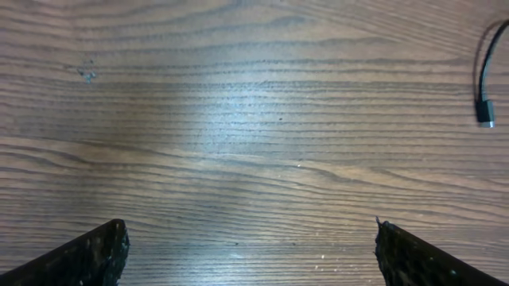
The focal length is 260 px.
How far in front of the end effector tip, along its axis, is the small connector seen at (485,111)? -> Roughly 7.1 in ahead of the tips.
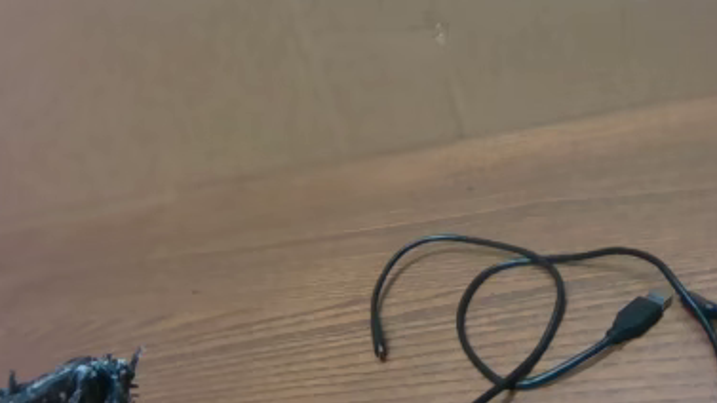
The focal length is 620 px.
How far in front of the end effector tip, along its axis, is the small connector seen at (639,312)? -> Roughly 8.3 in ahead of the tips.
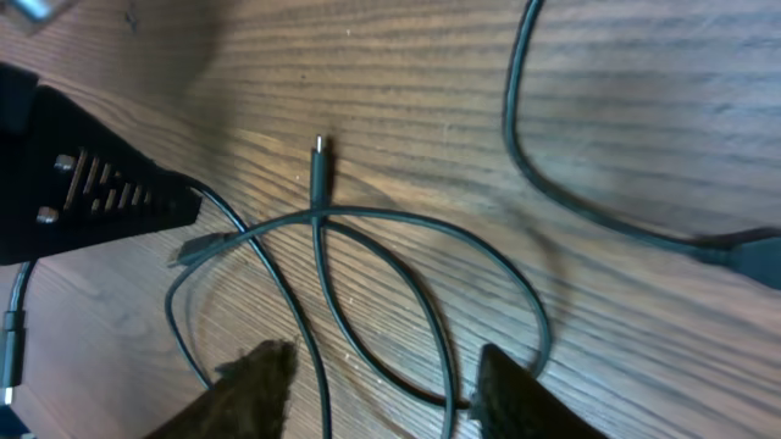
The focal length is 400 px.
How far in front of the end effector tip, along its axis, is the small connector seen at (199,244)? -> Roughly 5.6 in ahead of the tips.
